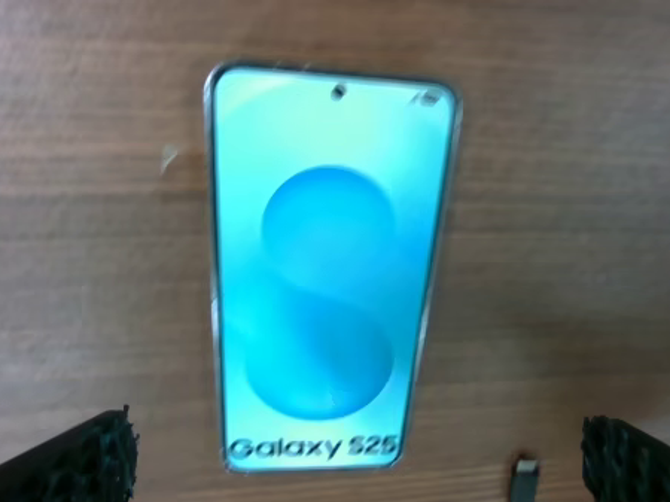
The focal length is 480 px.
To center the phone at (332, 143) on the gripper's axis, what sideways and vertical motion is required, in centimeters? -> Go 1.0 centimeters to the left and 4.3 centimeters up.
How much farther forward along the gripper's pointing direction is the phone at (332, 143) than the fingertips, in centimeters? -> Around 7.3 centimeters to go.
